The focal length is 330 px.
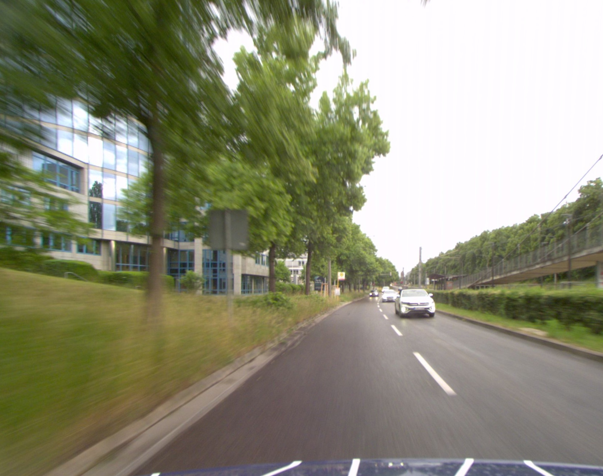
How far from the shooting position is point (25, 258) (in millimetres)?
12637

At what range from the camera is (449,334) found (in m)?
9.96

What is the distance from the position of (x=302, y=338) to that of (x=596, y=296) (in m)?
8.88

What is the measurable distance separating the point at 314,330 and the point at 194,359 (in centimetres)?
859

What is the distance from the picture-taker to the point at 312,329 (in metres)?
13.1

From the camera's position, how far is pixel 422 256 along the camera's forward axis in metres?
31.9

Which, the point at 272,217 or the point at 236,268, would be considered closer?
the point at 272,217

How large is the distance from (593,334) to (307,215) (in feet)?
33.4

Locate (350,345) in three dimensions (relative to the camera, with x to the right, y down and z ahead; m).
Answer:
(1.41, 2.98, 8.95)

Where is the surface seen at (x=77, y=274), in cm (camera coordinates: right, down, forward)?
(-1535, 285, 2638)

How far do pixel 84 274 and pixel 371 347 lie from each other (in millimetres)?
24879

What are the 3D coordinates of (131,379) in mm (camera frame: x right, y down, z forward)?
(-1822, 1559, 3819)

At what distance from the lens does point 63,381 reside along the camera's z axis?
3612 mm

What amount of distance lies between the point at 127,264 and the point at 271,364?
142 feet

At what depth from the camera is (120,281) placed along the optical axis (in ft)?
94.4

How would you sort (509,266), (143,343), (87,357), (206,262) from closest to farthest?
(87,357), (143,343), (509,266), (206,262)

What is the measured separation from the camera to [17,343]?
14.2ft

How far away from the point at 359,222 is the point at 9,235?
39.4 metres

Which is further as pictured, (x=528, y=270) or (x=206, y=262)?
(x=206, y=262)

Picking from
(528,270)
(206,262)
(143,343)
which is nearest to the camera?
(143,343)

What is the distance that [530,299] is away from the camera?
11415mm

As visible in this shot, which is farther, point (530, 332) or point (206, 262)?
point (206, 262)

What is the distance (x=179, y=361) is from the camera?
499cm
